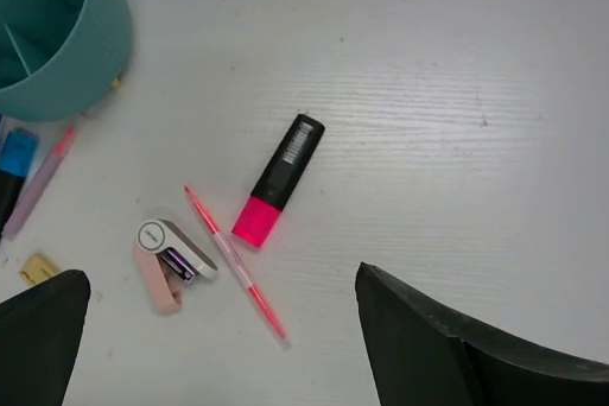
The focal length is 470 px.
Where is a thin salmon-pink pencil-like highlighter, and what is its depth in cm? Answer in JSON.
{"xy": [223, 243], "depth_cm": 36.2}
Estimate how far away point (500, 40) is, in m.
0.346
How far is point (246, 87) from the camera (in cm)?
37.3
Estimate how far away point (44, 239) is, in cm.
38.9
